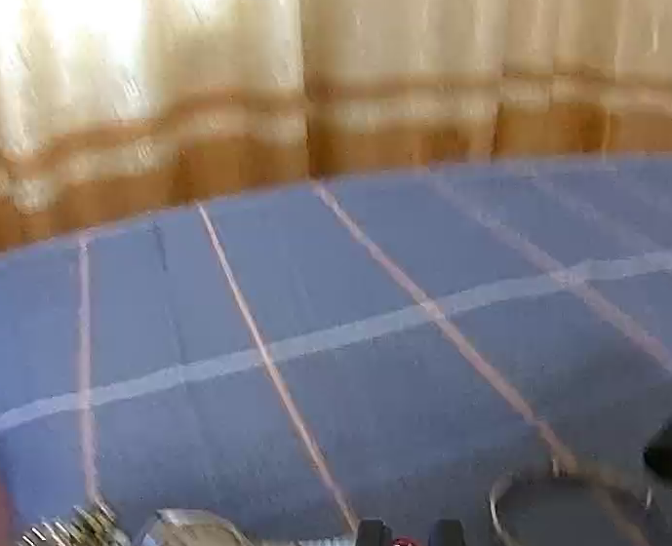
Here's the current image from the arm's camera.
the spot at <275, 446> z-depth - 0.23 meters
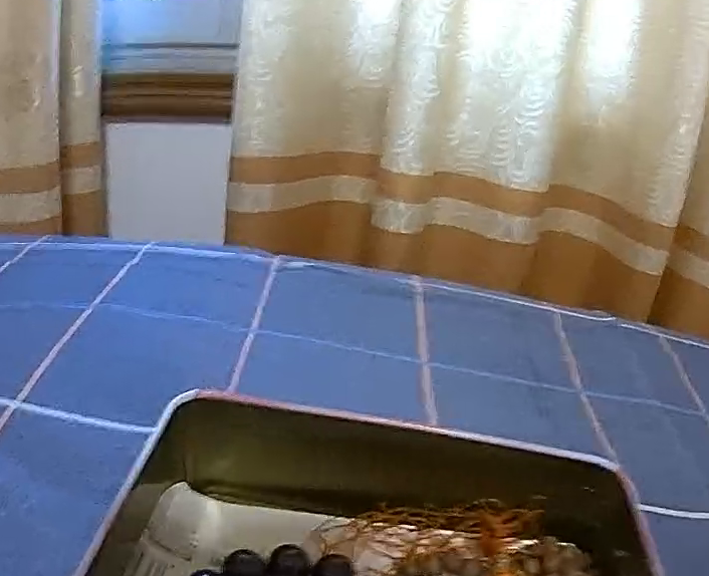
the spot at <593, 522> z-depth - 0.17 meters
